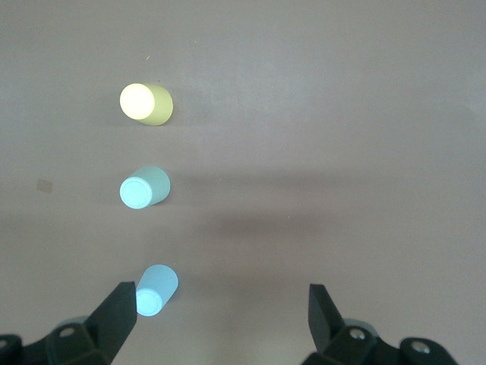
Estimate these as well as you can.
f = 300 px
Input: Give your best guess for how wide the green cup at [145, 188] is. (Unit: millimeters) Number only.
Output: 65
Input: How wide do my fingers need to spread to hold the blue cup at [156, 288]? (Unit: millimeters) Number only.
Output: 64
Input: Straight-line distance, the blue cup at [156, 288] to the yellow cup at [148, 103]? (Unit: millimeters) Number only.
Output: 325
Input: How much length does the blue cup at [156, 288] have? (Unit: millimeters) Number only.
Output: 107
